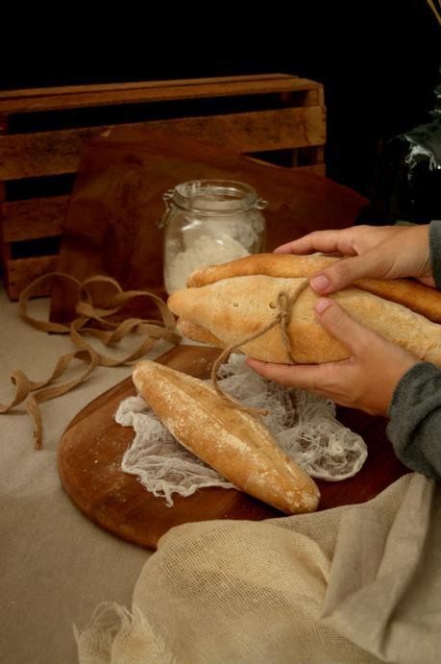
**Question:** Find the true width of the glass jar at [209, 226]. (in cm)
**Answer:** 12 centimeters

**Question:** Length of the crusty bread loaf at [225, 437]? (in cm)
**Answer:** 23 centimeters

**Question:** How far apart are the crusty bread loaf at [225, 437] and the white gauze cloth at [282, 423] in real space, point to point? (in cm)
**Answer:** 10 centimeters

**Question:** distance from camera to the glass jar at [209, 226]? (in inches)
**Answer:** 61 inches

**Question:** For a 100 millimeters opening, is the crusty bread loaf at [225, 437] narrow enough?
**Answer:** Yes

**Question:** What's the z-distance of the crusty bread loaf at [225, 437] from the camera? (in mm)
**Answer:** 1231 millimeters

